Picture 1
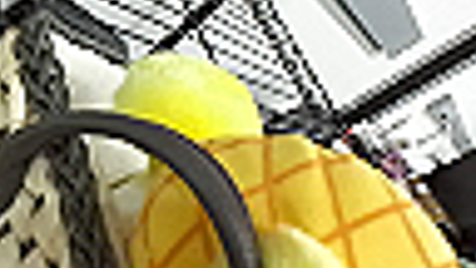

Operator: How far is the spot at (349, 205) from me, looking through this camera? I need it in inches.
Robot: 5.2
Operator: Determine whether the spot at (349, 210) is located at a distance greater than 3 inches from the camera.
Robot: Yes.
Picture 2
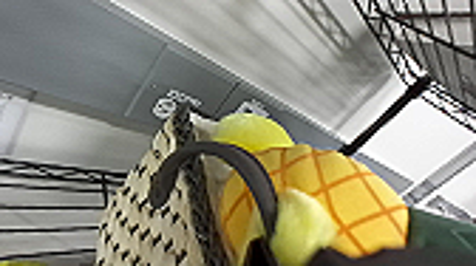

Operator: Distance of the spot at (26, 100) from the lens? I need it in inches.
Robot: 12.9
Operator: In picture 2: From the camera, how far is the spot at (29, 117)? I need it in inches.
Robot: 13.6
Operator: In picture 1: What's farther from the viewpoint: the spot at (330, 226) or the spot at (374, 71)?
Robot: spot at (374, 71)
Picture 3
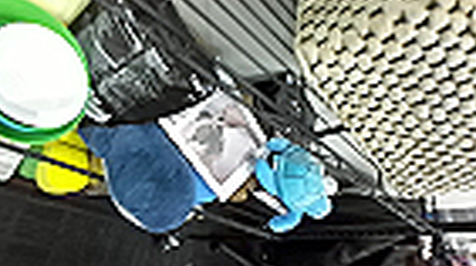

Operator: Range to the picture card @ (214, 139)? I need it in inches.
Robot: 25.4
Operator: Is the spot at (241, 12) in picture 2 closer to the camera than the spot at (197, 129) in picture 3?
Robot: Yes.
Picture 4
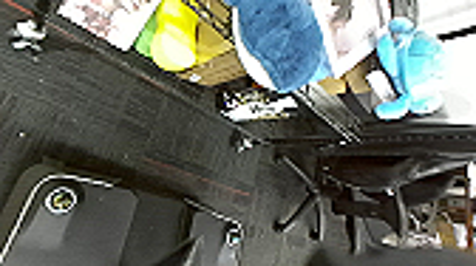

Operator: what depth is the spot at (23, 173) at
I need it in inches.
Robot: 24.0
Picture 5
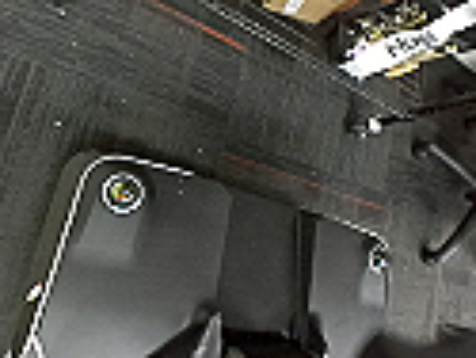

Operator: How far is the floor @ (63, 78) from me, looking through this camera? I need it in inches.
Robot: 28.6
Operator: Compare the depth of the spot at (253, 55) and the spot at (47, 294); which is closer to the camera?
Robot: spot at (47, 294)
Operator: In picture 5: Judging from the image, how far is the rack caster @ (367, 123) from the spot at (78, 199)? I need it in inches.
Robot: 34.6
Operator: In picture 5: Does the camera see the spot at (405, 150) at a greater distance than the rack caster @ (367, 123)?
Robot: Yes.
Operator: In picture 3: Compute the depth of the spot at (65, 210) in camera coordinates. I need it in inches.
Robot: 41.5
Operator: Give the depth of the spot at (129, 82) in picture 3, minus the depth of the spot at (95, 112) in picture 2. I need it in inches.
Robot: 4.6
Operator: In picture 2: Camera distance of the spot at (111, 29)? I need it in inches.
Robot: 11.0
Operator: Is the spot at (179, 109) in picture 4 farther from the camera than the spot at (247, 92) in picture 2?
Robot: Yes.
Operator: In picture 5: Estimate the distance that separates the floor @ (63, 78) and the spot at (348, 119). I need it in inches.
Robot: 32.5
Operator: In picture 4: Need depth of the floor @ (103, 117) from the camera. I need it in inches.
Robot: 34.9
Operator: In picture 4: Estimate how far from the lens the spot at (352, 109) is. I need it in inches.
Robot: 32.1
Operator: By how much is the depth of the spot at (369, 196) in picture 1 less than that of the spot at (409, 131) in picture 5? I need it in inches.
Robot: 44.9
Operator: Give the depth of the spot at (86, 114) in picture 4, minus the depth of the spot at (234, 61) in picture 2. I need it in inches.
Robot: 16.6
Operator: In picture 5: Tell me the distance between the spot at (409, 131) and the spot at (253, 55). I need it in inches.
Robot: 28.1
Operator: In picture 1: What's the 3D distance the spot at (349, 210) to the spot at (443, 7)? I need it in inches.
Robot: 56.0
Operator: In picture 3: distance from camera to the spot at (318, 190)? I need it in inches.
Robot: 26.3
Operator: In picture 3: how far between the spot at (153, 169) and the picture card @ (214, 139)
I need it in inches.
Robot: 6.1
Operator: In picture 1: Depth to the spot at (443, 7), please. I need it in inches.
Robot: 54.4
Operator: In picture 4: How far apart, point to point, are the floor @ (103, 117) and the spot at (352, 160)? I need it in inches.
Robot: 42.6
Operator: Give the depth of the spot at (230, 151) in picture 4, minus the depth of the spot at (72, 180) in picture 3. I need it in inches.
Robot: 21.0
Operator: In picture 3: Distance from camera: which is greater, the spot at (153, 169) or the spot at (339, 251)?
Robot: spot at (339, 251)
